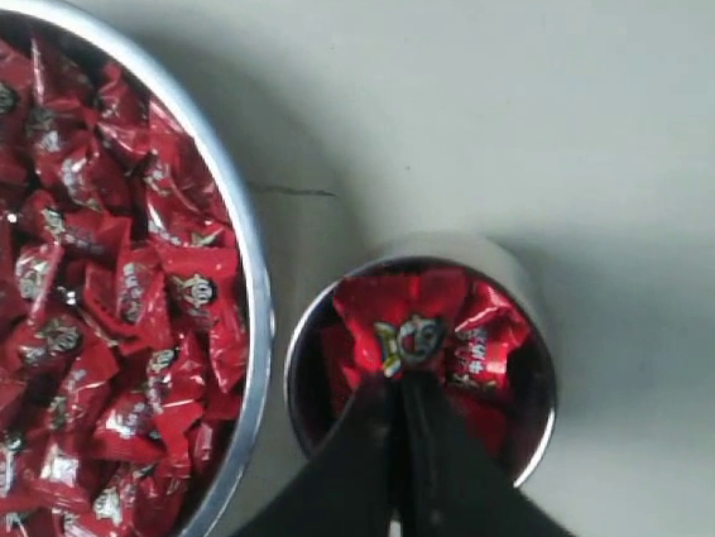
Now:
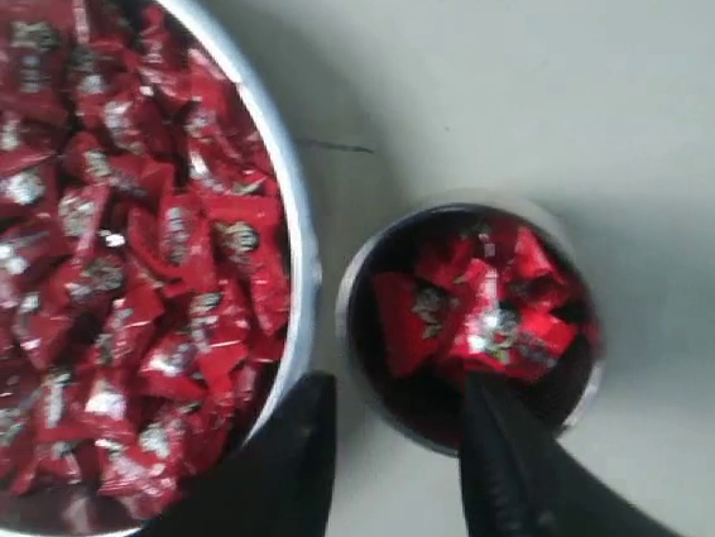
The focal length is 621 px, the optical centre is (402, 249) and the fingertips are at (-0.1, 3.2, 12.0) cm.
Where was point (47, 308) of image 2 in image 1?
[2, 371]
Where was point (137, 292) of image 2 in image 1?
[91, 352]
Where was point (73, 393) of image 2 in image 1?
[26, 460]
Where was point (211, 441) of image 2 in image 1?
[165, 507]
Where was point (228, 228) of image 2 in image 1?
[185, 281]
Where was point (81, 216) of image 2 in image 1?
[37, 276]
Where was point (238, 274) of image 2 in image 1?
[195, 328]
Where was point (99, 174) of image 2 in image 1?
[55, 233]
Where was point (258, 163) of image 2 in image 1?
[215, 213]
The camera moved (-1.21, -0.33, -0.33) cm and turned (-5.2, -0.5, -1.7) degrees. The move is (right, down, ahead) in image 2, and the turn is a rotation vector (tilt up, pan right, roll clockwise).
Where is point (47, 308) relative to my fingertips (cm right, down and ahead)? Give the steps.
In image 1: (2, 371)
Lens distortion: small
With the camera's turn undone = (2, 371) rotated by (5.2, 0.5, 1.7) degrees = (12, 301)
Parallax in x = 12 - 47 = -35 px
Pixels from centre = 12 - 402 = -390 px
Depth = (focal length * move right - pixels from centre * move ahead) / parallax = (621 * (-1.21) - (-390) * (-0.33)) / (-35) = (-751.41 - 128.7) / (-35) = -880.11 / (-35) = 25.1 cm
Right of the camera: about -14.1 cm
Down from the camera: about 2.3 cm
Offset = (right, down, depth) - fingertips = (-14.1, 2.3, 25.1) - (-0.1, 3.2, 12.0) = (-14.0, -0.9, 13.1) cm
Between the fingers? no
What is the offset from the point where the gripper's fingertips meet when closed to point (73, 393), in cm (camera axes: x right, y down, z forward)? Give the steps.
In image 1: (26, 460)
Lens distortion: small
With the camera's turn undone = (26, 460) rotated by (5.2, 0.5, 1.7) degrees = (38, 387)
Parallax in x = 38 - 73 = -35 px
Pixels from centre = 38 - 402 = -364 px
Depth = (focal length * move right - pixels from centre * move ahead) / parallax = (621 * (-1.21) - (-364) * (-0.33)) / (-35) = (-751.41 - 120.12) / (-35) = -871.53 / (-35) = 24.9 cm
Right of the camera: about -13.0 cm
Down from the camera: about 5.7 cm
Offset = (right, down, depth) - fingertips = (-13.0, 5.7, 24.9) - (-0.1, 3.2, 12.0) = (-12.9, 2.5, 12.9) cm
Between the fingers? no
